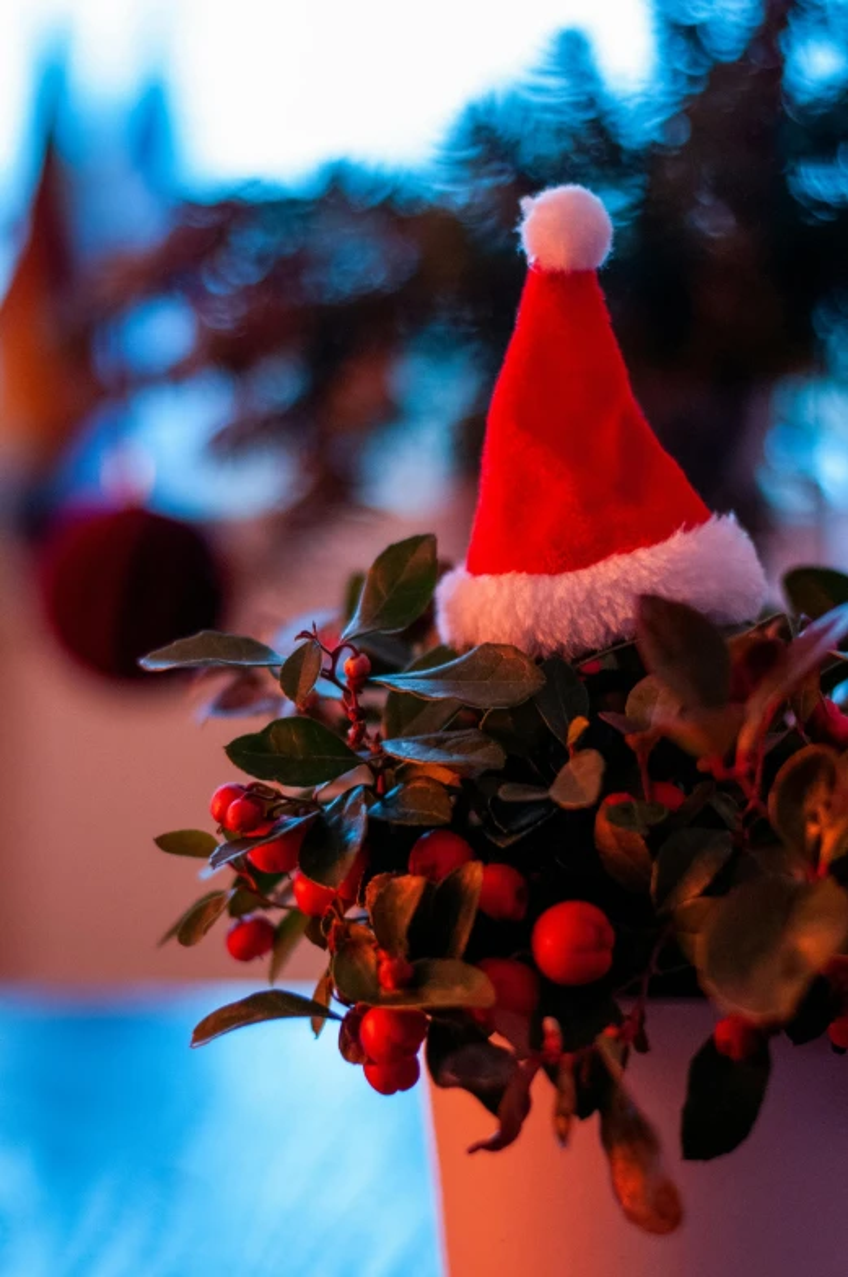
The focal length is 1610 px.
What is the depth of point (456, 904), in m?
0.194
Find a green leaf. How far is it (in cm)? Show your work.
Pixel: (476, 678)
Opposite edges: (376, 681), (542, 675)
Span in pixels = sqrt((542 - 376)**2 + (681 - 675)**2) = 166 px
Actual span ~ 2.2 cm
Depth = focal length * actual span / span in pixels = 1610 * 2.2 / 166 = 21.3 cm
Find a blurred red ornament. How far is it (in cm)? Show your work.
Pixel: (126, 585)
Opposite edges: (41, 590), (222, 582)
Span in pixels = sqrt((222 - 41)**2 + (590 - 582)**2) = 181 px
Actual span ~ 5.4 cm
Depth = focal length * actual span / span in pixels = 1610 * 5.4 / 181 = 48.0 cm
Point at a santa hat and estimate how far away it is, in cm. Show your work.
Pixel: (581, 476)
Opposite edges: (552, 189), (601, 645)
Span in pixels = sqrt((601 - 552)**2 + (645 - 189)**2) = 459 px
Actual span ~ 6.8 cm
Depth = focal length * actual span / span in pixels = 1610 * 6.8 / 459 = 23.9 cm
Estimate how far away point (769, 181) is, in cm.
38.1
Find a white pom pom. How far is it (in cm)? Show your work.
Pixel: (565, 228)
Opposite edges: (524, 217), (611, 243)
Span in pixels = sqrt((611 - 524)**2 + (243 - 217)**2) = 91 px
Actual span ~ 1.4 cm
Depth = focal length * actual span / span in pixels = 1610 * 1.4 / 91 = 24.8 cm
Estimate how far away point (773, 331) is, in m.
0.387
